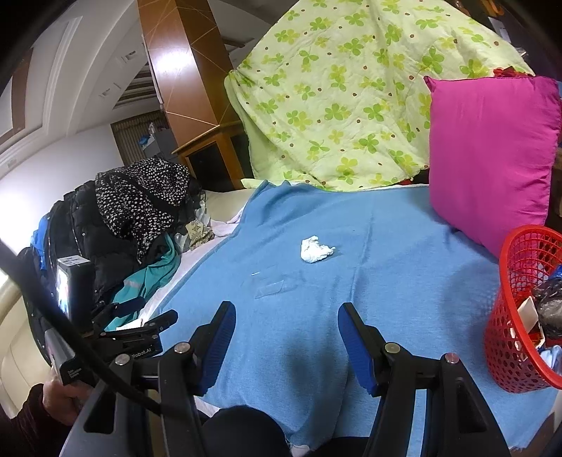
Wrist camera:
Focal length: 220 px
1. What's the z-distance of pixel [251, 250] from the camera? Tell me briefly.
Seen from the camera, pixel [251, 250] lies at a depth of 63.3 cm.
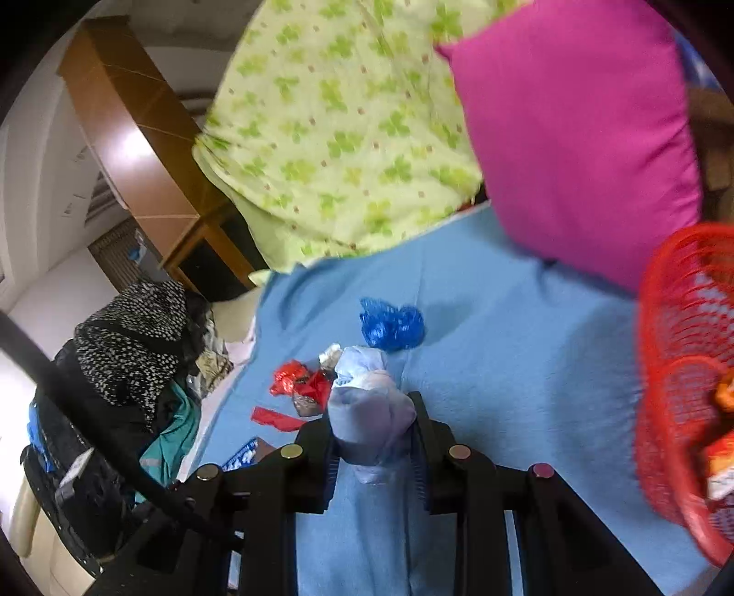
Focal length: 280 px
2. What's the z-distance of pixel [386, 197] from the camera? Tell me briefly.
Seen from the camera, pixel [386, 197] lies at a depth of 82.2 cm.
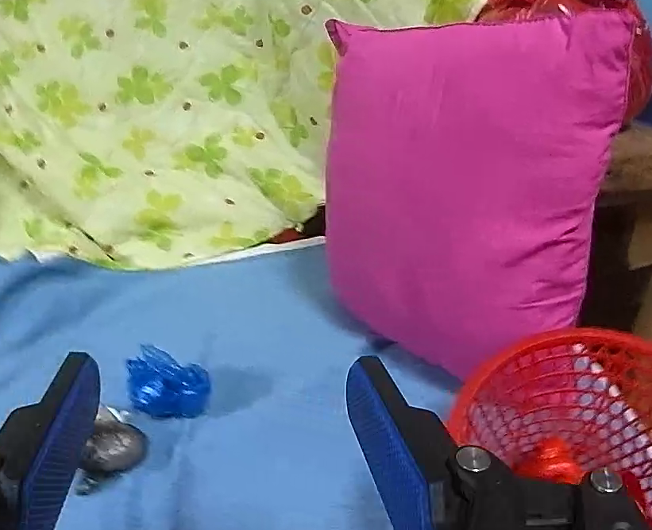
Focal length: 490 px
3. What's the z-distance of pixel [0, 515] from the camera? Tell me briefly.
Seen from the camera, pixel [0, 515] lies at a depth of 5.9 cm.
